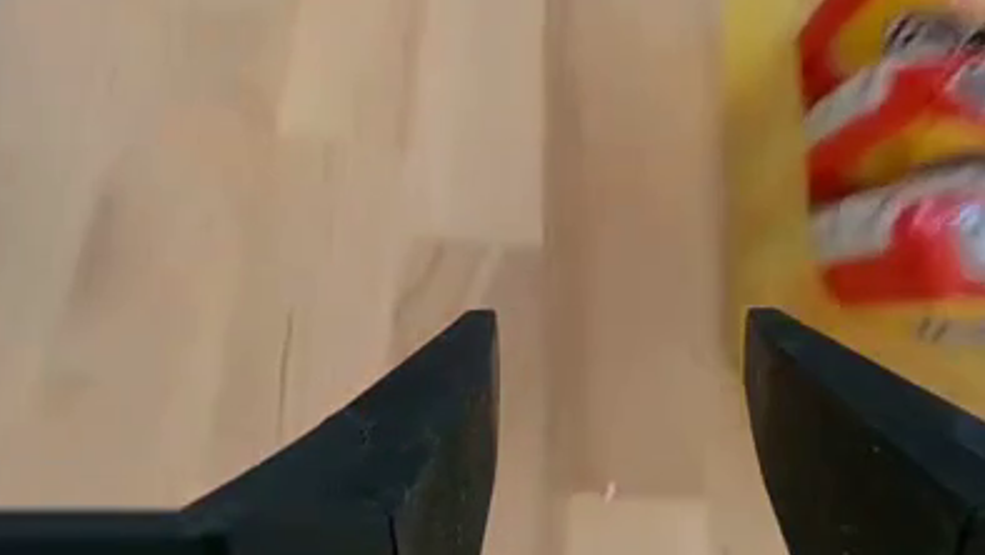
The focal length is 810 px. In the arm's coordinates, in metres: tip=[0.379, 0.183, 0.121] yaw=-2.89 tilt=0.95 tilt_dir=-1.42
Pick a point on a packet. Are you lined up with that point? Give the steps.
Packet: pixel (906, 8)
Going straight down, the gripper lands at: (517, 535)
Error right in the picture ≈ 0.085 m
Error up in the picture ≈ 0.110 m
Picture right, in the arm's axes = (cos(yaw), sin(yaw)) = (cos(-2.89), sin(-2.89)) = (-0.969, -0.249)
Picture up, in the arm's axes = (-sin(yaw), cos(yaw)) = (0.249, -0.969)
Move = error right * picture right + error up * picture up = 0.085 * (-0.969, -0.249) + 0.110 * (0.249, -0.969) = (-0.055, -0.128) m
Goal = tip + move = (0.379, 0.183) + (-0.055, -0.128) = (0.324, 0.055) m
Distance to move = sqrt((-0.055)^2 + (-0.128)^2) = 0.139 m
Lined up (within 0.02 m)? 0.139 >= 0.02, so no
